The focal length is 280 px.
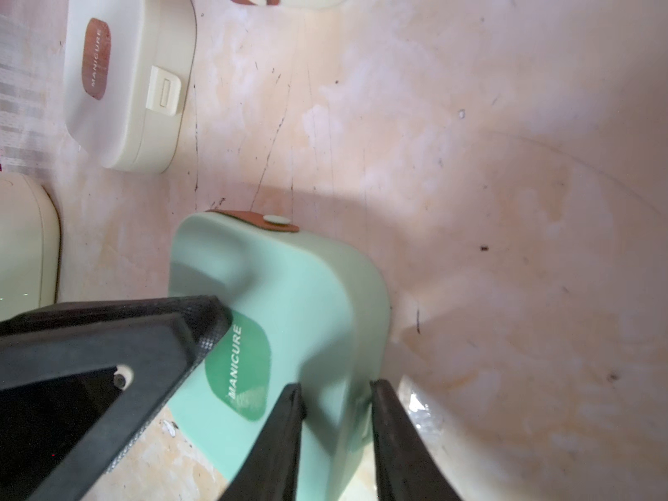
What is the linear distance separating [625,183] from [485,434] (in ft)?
0.27

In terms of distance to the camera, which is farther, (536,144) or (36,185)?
(36,185)

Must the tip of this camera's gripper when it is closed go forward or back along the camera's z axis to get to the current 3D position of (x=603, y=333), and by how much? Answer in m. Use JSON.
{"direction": "back", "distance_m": 0.018}

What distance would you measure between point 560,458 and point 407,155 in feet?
0.33

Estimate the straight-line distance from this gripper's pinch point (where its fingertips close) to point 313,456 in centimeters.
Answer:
2.1

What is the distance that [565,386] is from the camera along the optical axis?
83 mm

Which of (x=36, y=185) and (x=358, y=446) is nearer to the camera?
(x=358, y=446)

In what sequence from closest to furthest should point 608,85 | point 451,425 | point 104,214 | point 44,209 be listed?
point 608,85, point 451,425, point 104,214, point 44,209

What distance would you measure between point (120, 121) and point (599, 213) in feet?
0.73

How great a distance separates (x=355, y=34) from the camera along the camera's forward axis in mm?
110

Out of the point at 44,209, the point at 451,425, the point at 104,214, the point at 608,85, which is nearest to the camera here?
the point at 608,85

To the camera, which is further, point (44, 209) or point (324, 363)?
point (44, 209)

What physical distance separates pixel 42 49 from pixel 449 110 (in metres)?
0.47

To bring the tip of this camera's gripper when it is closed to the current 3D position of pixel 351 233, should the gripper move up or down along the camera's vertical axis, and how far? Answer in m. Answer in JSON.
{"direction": "up", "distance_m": 0.056}

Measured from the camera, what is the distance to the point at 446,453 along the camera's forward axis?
0.10 meters

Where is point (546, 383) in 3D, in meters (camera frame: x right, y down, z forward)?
(0.064, 0.037, 0.086)

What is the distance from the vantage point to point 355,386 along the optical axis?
0.10 metres

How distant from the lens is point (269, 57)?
13.4 cm

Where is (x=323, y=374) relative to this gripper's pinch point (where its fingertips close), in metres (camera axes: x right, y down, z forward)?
(-0.004, -0.010, 0.000)

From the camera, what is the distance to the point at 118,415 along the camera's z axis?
84 mm

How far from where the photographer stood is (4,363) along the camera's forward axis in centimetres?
7.5

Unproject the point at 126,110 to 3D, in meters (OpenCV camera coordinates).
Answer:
(-0.117, -0.074, 0.156)

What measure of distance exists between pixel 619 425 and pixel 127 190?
11.70 inches

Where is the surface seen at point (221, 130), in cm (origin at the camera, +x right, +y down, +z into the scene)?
(-6.4, -6.3, 15.7)

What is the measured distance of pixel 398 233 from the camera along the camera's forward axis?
0.11 m

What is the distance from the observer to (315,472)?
0.10 meters

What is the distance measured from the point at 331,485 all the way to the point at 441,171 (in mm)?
111
